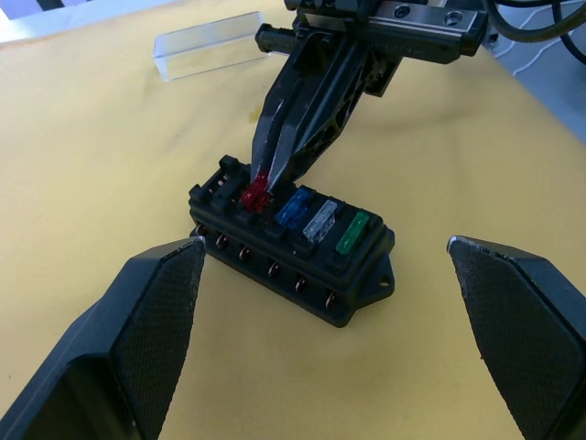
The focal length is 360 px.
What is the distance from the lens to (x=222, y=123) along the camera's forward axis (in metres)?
0.26

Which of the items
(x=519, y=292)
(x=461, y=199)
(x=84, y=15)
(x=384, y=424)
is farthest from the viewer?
(x=84, y=15)

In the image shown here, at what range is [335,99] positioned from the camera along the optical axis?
0.15 metres

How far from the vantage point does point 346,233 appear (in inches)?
5.59

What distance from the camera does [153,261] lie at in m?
0.08

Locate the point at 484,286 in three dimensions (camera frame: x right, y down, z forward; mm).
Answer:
(47, 16, 86)

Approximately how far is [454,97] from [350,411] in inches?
7.67

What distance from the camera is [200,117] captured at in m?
0.27

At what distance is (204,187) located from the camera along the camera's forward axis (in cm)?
17.0

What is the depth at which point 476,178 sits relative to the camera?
7.33 inches

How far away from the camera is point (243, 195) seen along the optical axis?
160 millimetres

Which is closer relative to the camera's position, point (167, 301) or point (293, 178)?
point (167, 301)

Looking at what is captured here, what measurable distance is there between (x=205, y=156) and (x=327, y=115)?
0.11 meters

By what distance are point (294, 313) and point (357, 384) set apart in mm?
40

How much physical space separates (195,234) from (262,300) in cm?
5.0

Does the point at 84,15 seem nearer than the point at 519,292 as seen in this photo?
No

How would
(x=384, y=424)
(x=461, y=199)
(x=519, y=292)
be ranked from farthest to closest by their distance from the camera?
(x=461, y=199) > (x=384, y=424) > (x=519, y=292)

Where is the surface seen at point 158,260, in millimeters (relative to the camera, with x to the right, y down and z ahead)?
(-28, 9, 76)

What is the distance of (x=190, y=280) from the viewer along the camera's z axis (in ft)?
0.30

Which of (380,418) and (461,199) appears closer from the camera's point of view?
(380,418)

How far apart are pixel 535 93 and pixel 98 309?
0.26 m

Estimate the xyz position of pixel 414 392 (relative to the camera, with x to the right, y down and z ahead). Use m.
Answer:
(0.046, 0.064, 0.132)

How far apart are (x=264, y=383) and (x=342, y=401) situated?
32mm
